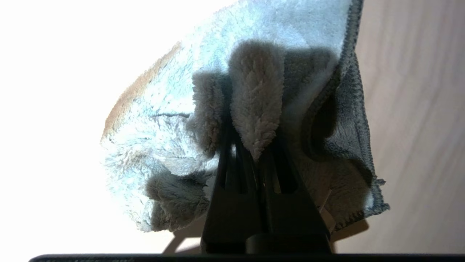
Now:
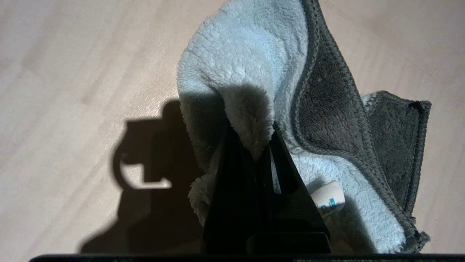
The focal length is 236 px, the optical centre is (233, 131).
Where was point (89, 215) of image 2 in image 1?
out of view
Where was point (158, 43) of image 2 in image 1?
out of view
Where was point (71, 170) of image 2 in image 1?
out of view
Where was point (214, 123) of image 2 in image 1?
moved
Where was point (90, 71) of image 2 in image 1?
out of view
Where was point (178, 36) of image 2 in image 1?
out of view
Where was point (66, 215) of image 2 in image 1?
out of view
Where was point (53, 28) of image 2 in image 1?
out of view
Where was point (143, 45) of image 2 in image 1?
out of view
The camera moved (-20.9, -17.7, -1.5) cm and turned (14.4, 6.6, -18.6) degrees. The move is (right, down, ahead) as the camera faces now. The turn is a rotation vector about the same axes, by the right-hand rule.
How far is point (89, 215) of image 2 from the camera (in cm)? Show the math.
Same point in image 1: out of view, so can't triangulate
Estimated depth ≈ 16.5 cm
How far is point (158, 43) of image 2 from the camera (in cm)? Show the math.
Same point in image 1: out of view, so can't triangulate
Estimated depth ≈ 17.9 cm
